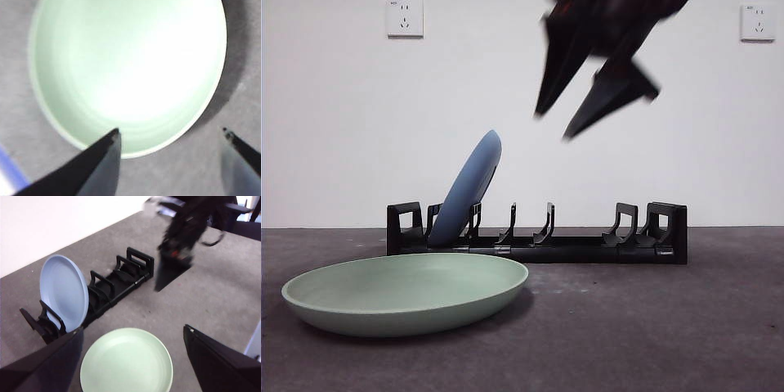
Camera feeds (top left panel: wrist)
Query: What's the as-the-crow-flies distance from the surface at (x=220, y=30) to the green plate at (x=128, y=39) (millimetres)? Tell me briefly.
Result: Somewhere around 96 millimeters.
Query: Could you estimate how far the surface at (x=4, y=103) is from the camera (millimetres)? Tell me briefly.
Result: Approximately 404 millimeters.
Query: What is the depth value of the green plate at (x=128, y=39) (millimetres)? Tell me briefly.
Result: Depth: 323 millimeters.
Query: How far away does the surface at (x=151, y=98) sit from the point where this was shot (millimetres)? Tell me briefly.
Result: About 312 millimeters.
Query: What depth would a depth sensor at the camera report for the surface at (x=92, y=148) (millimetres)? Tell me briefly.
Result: The depth is 112 millimeters.
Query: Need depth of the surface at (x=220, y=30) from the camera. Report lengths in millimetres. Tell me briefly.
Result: 261 millimeters or so.
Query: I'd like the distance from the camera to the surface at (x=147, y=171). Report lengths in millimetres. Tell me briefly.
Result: 318 millimeters from the camera.
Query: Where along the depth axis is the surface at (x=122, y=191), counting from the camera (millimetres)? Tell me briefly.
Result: It's roughly 331 millimeters from the lens.
